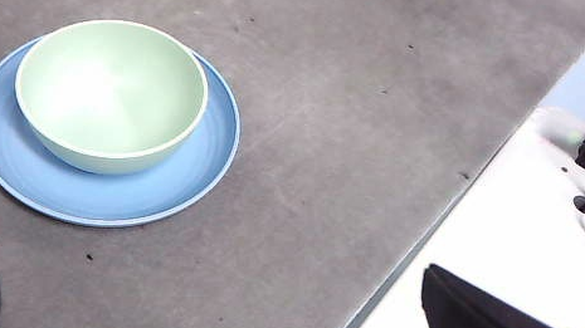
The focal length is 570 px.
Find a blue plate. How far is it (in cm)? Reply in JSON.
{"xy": [71, 195], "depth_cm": 41.2}
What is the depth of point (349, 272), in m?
0.414
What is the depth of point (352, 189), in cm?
46.0
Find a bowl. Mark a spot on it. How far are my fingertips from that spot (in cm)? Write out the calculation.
Where the fingertips would meet: at (217, 283), depth ≈ 12.3 cm
Bowl: at (110, 89), depth ≈ 46.7 cm
Forward = object depth − fingertip depth = 46.7 − 12.3 = 34.4 cm
Right of the fingertips ≈ -8.5 cm
Down from the fingertips ≈ -7.6 cm
Distance = √(forward² + right² + down²) = √(34.4² + (-8.5)² + (-7.6)²) = 36.2 cm
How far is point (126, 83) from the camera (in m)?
0.468
